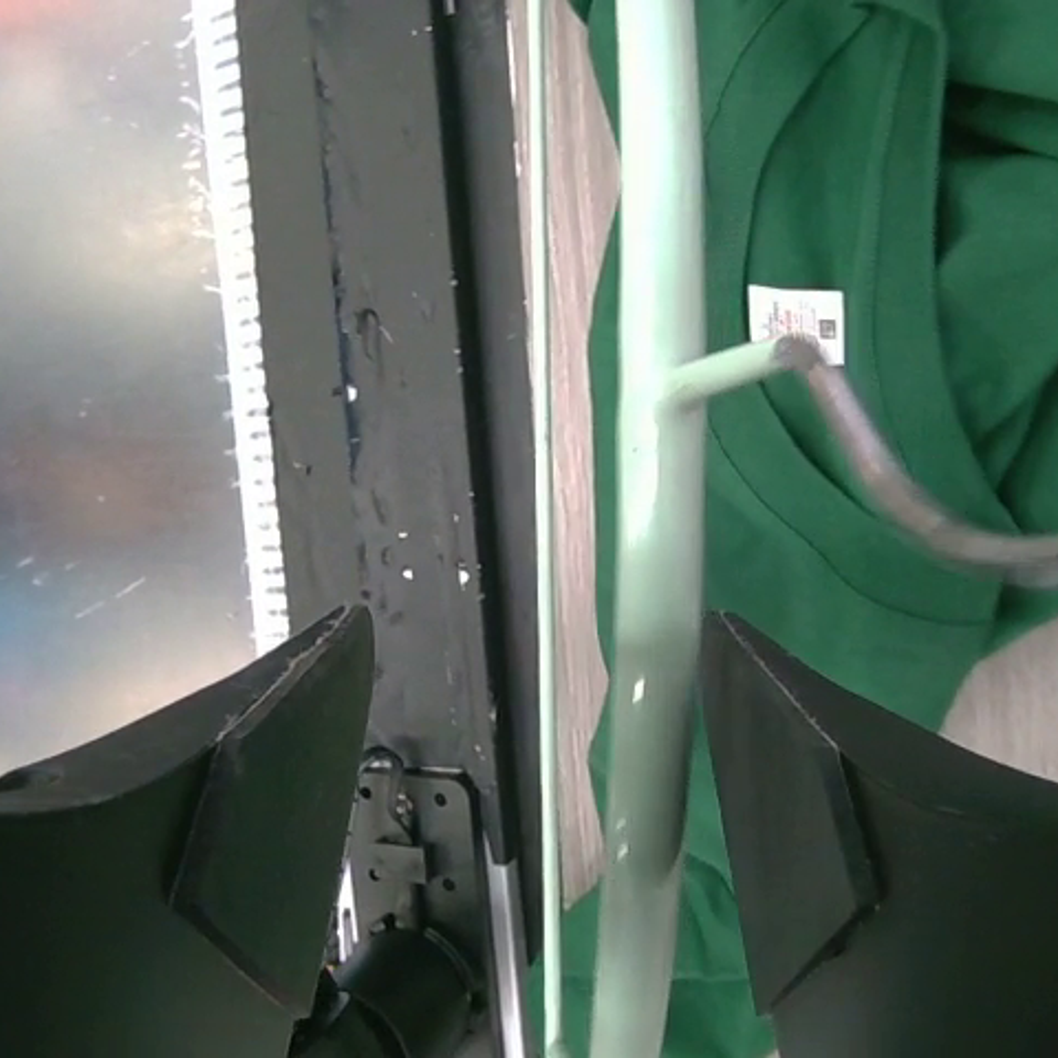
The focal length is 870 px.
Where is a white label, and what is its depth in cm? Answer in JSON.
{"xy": [781, 314], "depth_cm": 27.9}
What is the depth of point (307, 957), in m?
0.115
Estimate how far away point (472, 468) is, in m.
0.379
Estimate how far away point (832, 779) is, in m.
0.083
